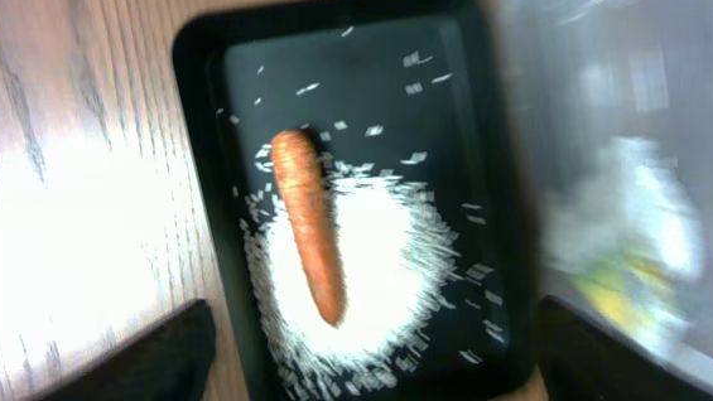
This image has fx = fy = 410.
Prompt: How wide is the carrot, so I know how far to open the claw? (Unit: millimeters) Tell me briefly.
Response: About 23 mm across.

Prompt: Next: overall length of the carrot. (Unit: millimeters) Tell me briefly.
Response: Roughly 127 mm at its longest.

